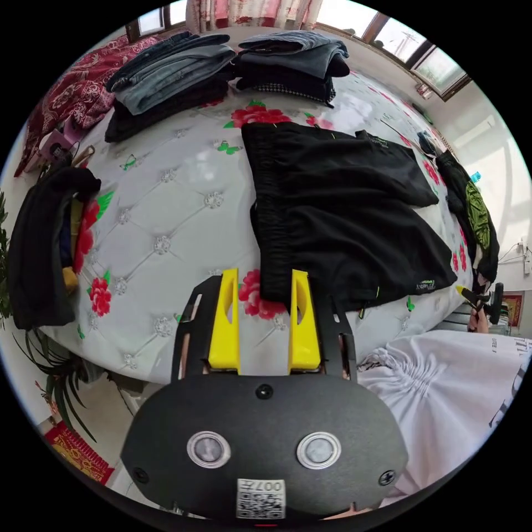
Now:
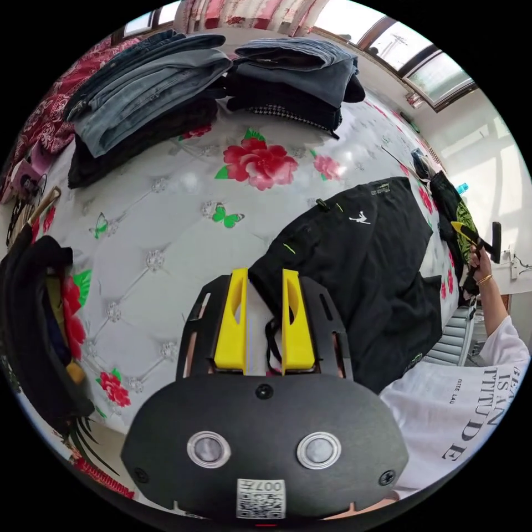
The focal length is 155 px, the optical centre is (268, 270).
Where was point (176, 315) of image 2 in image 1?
[175, 212]
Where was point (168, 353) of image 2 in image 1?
[158, 247]
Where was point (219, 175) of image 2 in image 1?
[227, 126]
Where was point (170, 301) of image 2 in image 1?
[173, 203]
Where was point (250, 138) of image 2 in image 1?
[253, 105]
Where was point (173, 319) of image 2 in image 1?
[171, 216]
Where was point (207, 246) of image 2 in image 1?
[211, 165]
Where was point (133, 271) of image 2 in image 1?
[150, 185]
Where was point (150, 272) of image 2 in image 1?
[163, 184]
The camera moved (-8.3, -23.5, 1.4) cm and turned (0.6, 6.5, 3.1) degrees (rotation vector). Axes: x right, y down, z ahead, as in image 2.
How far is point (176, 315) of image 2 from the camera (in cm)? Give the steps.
Same point in image 1: (175, 212)
Lens distortion: too large to triangulate
Estimated depth ≈ 30.8 cm
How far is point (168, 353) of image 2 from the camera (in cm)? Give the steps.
Same point in image 1: (158, 247)
Lens distortion: too large to triangulate
Estimated depth ≈ 29.2 cm
